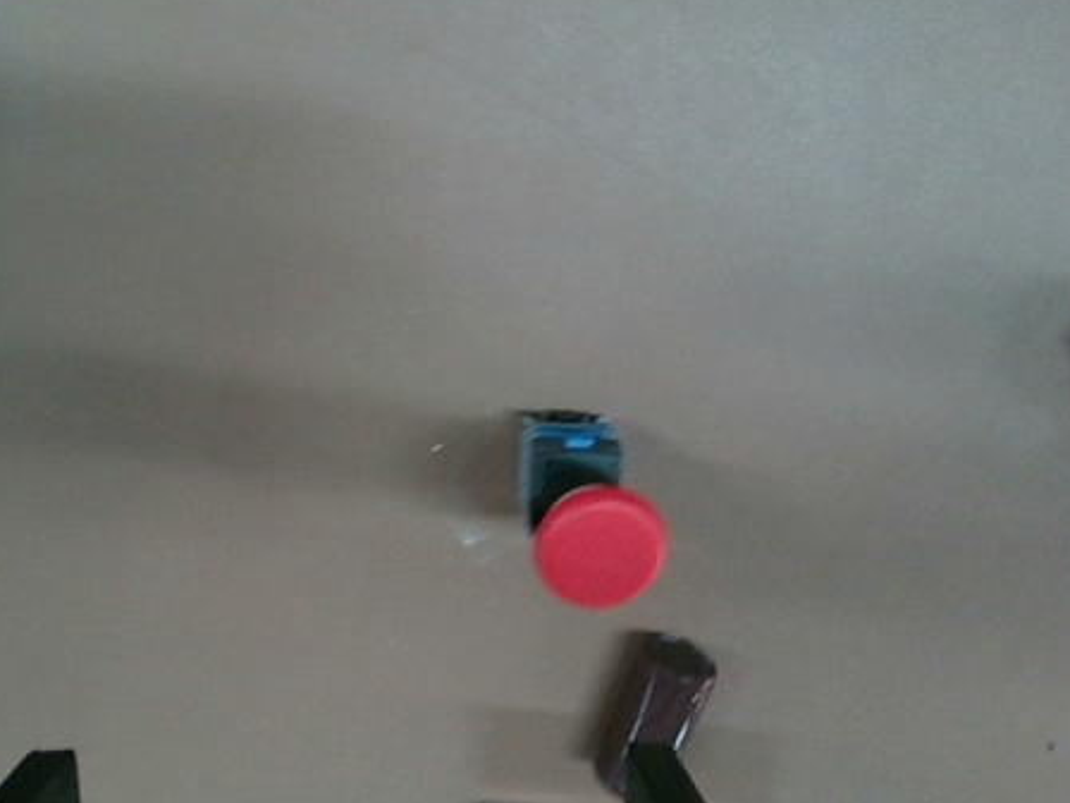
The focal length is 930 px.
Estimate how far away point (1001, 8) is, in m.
0.290
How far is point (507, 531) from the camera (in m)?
0.348
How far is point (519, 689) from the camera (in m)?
0.371
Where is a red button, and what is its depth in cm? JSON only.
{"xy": [603, 543], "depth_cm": 26.7}
